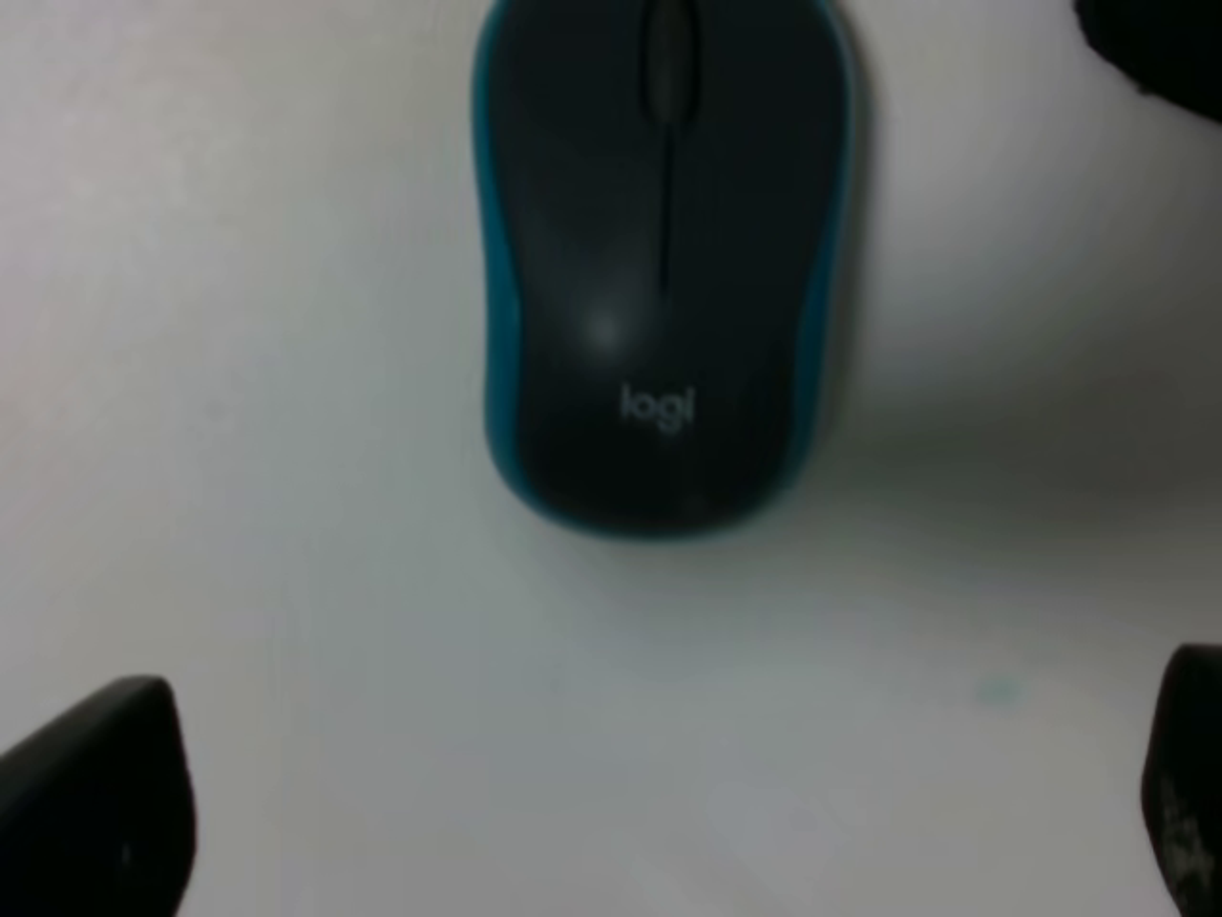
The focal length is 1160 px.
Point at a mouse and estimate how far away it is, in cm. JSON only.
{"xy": [663, 142], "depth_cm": 16.8}
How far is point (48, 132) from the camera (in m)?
0.20
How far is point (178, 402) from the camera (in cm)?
21.3
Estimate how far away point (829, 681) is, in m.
0.23
